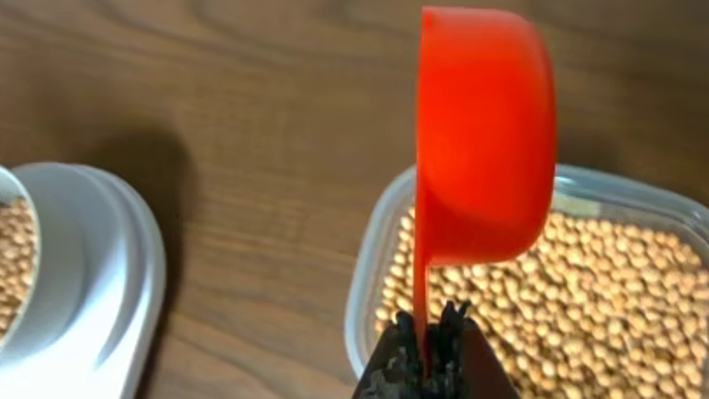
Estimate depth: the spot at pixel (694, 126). about 28.7 cm
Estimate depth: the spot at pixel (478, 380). about 7.1 cm
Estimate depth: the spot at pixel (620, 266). about 24.3 cm
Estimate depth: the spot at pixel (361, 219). about 33.4 cm
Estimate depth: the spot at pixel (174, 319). about 35.7 cm
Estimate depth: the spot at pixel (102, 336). about 32.8 cm
